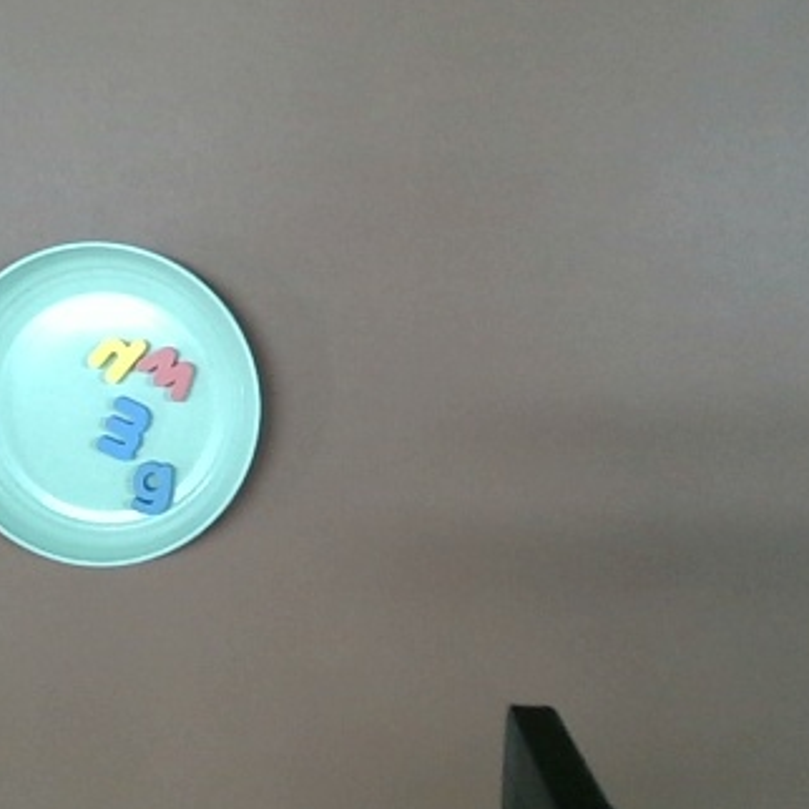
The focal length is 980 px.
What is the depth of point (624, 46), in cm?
58.5
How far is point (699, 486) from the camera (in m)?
0.61
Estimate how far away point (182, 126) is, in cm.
59.7
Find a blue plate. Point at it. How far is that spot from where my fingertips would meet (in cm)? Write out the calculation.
Where the fingertips would meet: at (220, 753), depth ≈ 16.4 cm
Blue plate: at (99, 400), depth ≈ 61.0 cm
Ahead = object depth - fingertip depth = 61.0 - 16.4 = 44.6 cm
Right of the fingertips ≈ -10.4 cm
Down from the fingertips ≈ -5.2 cm
Distance = √(ahead² + right² + down²) = √(44.6² + (-10.4)² + (-5.2)²) = 46.1 cm
